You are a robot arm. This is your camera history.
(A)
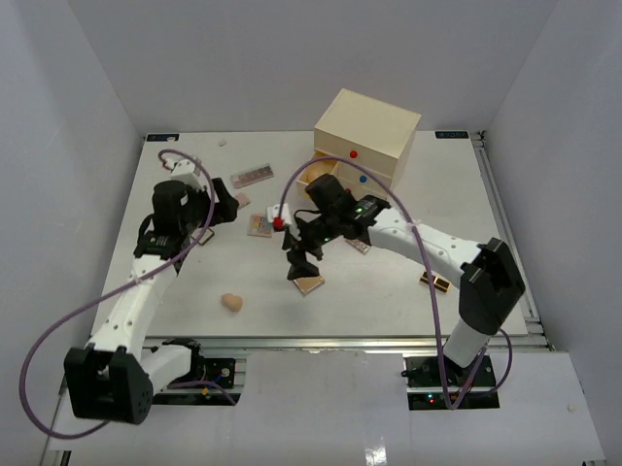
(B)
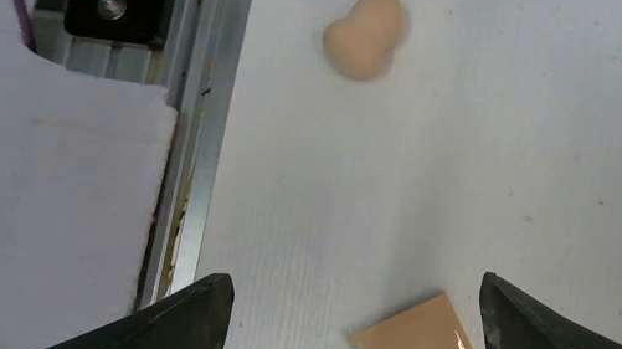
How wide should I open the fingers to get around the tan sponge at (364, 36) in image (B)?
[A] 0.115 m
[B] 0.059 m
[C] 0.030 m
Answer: B
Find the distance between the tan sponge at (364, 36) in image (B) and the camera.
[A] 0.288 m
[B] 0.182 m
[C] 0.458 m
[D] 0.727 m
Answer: A
